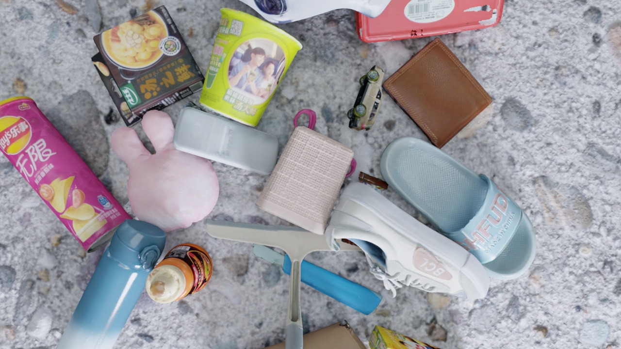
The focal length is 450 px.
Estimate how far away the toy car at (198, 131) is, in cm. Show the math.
Edges: (192, 101), (192, 154)
True size across the view ≈ 7.0 cm
Size in pixels = 154 - 101 = 53 px
Distance from the camera = focal length × true size / size in pixels = 450 × 7.0 / 53 = 59.4 cm
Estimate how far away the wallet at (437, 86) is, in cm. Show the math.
Edges: (409, 59), (467, 125)
True size across the view ≈ 12.1 cm
Size in pixels = √((467 - 409)² + (125 - 59)²) = 88 px
Distance from the camera = focal length × true size / size in pixels = 450 × 12.1 / 88 = 61.9 cm
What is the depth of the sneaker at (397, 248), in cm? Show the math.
Edges: (337, 202), (483, 298)
True size across the view ≈ 21.6 cm
Size in pixels = √((483 - 337)² + (298 - 202)²) = 175 px
Distance from the camera = focal length × true size / size in pixels = 450 × 21.6 / 175 = 55.5 cm
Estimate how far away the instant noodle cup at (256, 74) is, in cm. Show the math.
Edges: (265, 20), (223, 115)
True size across the view ≈ 13.4 cm
Size in pixels = √((265 - 223)² + (115 - 20)²) = 104 px
Distance from the camera = focal length × true size / size in pixels = 450 × 13.4 / 104 = 58.0 cm
